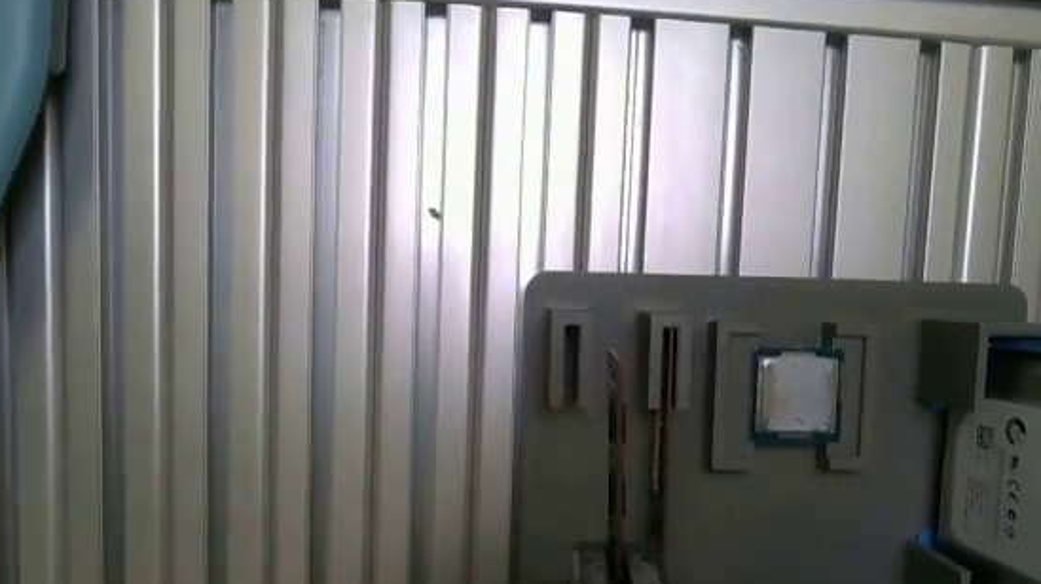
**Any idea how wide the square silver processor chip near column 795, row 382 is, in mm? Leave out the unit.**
33

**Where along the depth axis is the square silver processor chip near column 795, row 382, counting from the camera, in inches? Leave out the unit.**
11.2

